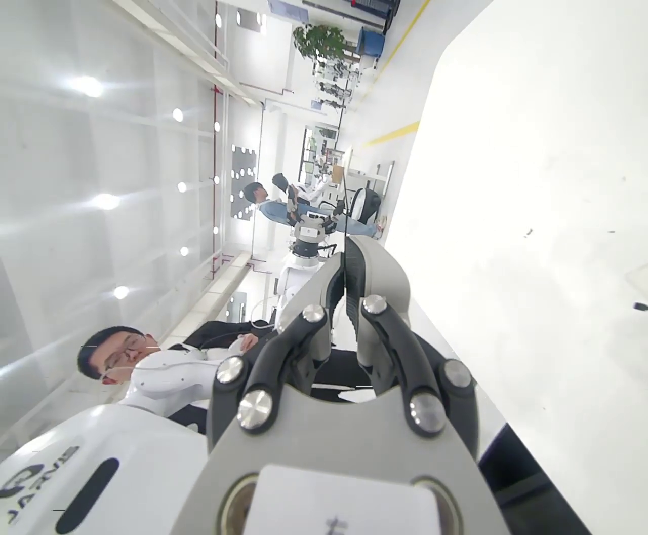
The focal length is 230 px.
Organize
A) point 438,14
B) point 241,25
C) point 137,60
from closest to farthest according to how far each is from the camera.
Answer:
point 438,14 < point 137,60 < point 241,25

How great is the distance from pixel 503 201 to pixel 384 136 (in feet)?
12.210

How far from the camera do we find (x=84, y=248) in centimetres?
348.7

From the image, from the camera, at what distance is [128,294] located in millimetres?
4232

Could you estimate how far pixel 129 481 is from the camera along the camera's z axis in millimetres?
306

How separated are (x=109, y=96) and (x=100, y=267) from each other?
278.5 cm

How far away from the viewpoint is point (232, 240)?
7054 mm

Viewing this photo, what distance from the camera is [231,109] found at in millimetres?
6436

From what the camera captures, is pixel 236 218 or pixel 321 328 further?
pixel 236 218

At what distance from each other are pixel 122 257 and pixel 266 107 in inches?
205.93

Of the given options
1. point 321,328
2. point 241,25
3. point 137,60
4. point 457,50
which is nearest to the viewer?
point 321,328

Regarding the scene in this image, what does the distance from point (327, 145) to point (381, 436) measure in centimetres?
744.3

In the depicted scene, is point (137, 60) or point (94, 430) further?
point (137, 60)

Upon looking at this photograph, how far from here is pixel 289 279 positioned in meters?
0.532

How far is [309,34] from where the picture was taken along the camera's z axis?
178.49 inches

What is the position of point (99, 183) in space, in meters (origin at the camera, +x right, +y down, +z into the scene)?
(-3.910, -1.064, 3.613)

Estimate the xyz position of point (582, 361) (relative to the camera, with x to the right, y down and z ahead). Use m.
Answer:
(0.212, 0.099, 0.200)

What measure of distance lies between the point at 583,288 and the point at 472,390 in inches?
9.29

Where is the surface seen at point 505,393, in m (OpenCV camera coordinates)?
(0.189, 0.167, 0.262)

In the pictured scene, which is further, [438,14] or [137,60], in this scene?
[137,60]

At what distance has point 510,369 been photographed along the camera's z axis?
10.35 inches

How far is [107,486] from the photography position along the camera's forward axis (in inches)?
11.58

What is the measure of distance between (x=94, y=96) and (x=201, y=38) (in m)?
3.015
